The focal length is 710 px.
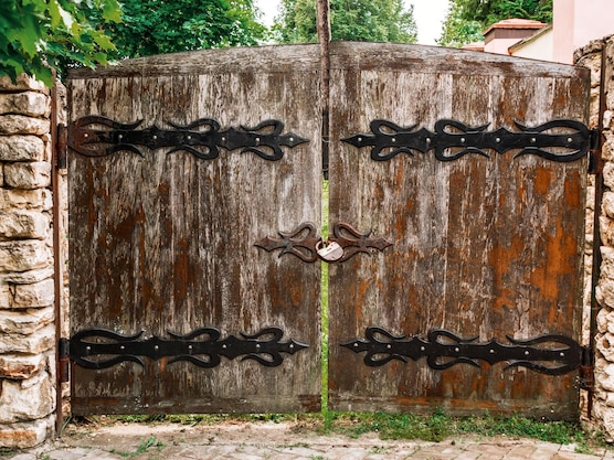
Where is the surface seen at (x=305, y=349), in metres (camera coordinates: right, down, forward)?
(-0.01, 0.64, 3.80)

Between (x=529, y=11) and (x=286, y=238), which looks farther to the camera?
(x=529, y=11)

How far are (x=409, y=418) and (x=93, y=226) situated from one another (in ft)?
6.48

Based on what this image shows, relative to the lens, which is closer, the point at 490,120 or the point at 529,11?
the point at 490,120

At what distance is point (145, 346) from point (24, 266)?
746mm

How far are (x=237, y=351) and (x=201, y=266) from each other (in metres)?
0.49

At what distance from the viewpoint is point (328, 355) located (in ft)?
12.5

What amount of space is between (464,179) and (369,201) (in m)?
0.51

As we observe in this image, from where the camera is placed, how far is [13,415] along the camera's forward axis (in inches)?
140

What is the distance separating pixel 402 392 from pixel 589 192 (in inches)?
57.0

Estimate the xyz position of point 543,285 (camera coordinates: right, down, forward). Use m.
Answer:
(1.25, 0.29, 3.71)

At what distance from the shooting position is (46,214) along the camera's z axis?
3.60 meters

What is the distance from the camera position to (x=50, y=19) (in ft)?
10.1

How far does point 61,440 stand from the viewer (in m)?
3.70

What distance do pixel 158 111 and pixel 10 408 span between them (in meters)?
1.67

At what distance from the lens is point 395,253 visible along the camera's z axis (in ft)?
12.2

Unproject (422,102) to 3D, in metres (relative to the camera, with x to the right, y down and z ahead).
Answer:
(0.60, -0.67, 3.67)

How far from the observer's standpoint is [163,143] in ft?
12.1

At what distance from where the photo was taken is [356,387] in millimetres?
3805

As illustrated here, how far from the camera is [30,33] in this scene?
232 cm
